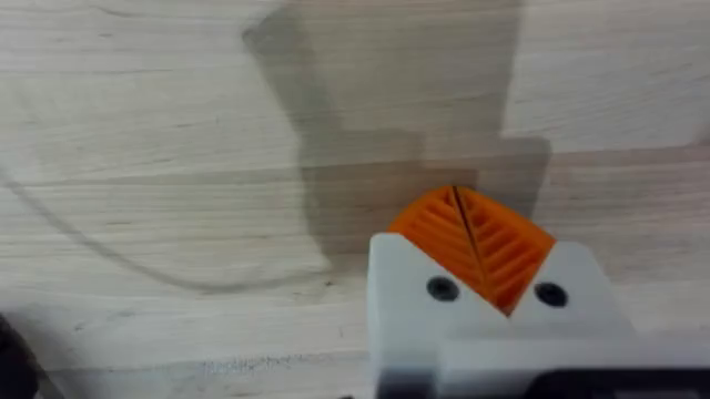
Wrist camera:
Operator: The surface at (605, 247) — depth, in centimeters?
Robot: approx. 21.2 centimeters
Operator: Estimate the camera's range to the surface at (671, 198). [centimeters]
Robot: approx. 20.5 centimeters
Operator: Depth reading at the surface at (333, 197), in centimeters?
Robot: approx. 17.9 centimeters
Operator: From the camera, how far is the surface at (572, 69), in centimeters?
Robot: approx. 15.6 centimeters
